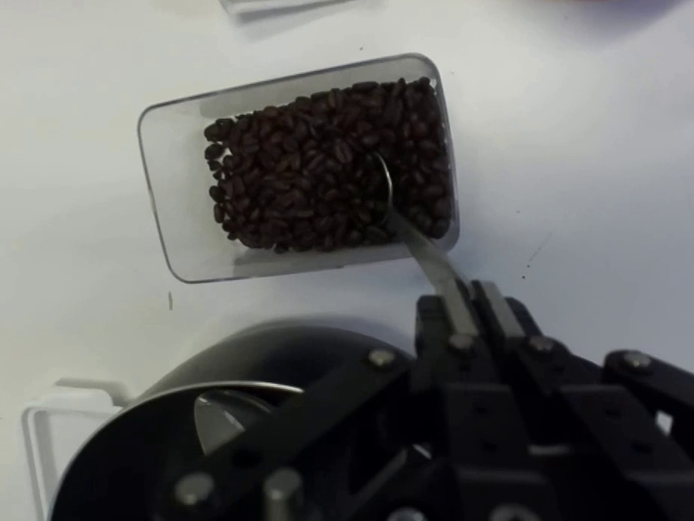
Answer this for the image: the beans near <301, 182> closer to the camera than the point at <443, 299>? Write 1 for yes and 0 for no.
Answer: 0
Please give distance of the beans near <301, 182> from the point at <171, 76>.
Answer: 11.1 cm
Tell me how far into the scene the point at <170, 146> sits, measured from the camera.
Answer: 34.3 cm
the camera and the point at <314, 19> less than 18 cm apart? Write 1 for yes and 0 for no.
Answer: 0
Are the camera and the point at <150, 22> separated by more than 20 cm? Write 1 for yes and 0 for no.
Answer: 1
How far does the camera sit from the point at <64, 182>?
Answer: 36.8 cm
